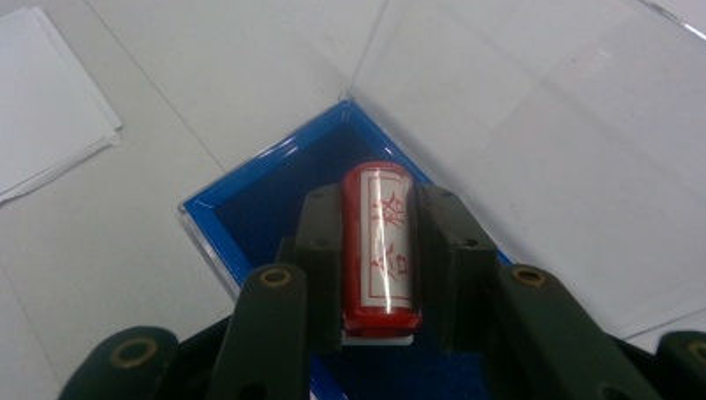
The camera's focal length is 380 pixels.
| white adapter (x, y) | not found |
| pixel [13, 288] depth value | 145 millimeters |
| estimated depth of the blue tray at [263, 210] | 147 millimeters |
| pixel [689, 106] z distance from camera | 194 millimeters |
